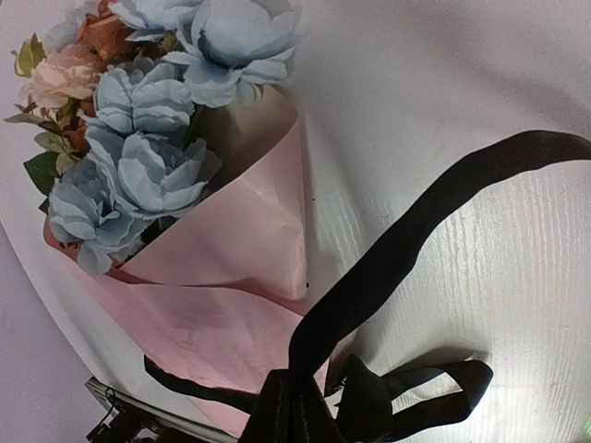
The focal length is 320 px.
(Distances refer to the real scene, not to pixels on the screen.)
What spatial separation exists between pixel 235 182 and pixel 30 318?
0.76 meters

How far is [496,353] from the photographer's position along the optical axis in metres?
0.17

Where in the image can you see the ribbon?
(416, 231)

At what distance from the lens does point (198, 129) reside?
0.617 feet

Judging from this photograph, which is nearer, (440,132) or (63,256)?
(440,132)

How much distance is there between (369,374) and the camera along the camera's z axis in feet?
0.68

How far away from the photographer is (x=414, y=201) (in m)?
0.15

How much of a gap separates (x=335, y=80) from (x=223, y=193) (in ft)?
0.25

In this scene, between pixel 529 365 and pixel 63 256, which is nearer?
pixel 529 365

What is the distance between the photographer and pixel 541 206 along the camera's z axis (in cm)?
12.4

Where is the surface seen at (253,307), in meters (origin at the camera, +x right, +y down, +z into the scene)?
(-0.021, 0.052, 0.188)

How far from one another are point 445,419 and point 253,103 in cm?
24.9

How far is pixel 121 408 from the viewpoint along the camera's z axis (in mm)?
562

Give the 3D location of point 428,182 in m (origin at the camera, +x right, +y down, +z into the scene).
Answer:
(0.069, -0.020, 0.147)

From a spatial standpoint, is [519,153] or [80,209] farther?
[80,209]

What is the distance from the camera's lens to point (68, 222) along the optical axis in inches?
5.62

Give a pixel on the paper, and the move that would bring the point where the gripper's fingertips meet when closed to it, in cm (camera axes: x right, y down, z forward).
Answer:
(240, 221), offset (-2.6, -5.1, 6.3)

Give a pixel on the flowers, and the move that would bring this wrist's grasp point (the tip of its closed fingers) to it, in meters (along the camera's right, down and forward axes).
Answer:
(138, 120), offset (-0.074, -0.100, 0.043)

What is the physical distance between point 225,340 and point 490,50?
0.23 m

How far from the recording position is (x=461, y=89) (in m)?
0.12
